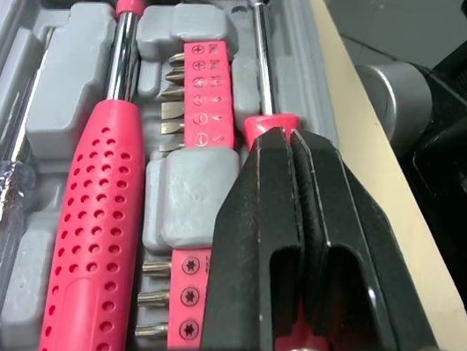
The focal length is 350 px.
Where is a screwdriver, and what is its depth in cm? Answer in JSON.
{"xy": [260, 51], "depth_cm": 12.7}
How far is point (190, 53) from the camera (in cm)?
12.4
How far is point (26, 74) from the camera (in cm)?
11.8
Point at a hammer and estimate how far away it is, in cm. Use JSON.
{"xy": [93, 210], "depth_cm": 9.1}
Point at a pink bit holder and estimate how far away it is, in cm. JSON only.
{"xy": [199, 95], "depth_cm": 11.5}
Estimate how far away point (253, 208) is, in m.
0.066
